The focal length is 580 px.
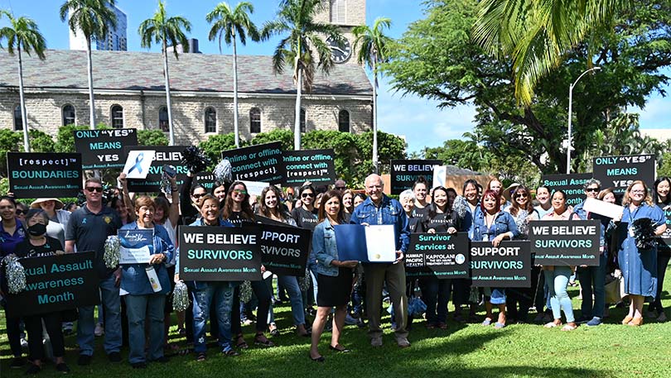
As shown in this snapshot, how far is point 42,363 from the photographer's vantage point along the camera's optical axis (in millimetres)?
6141

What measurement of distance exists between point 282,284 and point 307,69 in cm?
3182

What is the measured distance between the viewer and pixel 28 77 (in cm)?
4188

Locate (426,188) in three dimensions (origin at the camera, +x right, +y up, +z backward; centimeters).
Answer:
(127, 1, -805)

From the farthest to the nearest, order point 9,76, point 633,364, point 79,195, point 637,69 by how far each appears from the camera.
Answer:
point 9,76, point 637,69, point 79,195, point 633,364

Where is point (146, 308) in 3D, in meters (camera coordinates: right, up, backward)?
(-2.02, -1.28, -6.15)

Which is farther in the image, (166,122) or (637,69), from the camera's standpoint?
(166,122)

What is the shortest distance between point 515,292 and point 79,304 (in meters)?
5.43

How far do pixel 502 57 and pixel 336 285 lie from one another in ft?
20.3

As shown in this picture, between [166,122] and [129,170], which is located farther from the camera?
[166,122]

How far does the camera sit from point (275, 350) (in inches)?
263

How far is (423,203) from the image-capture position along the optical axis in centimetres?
809

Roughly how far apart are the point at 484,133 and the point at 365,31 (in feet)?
35.4

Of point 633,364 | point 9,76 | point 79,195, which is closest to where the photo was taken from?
point 633,364

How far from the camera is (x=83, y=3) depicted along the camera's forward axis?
1399 inches

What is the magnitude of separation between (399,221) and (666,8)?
2864 centimetres

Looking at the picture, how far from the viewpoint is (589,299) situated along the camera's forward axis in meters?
7.75

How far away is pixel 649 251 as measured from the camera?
24.5ft

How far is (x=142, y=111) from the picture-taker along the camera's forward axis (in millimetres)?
42656

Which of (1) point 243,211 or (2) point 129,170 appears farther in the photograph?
(2) point 129,170

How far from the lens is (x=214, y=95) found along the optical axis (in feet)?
144

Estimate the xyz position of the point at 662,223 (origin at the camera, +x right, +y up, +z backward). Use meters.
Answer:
(4.19, -0.45, -7.38)

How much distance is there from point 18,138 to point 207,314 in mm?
38942
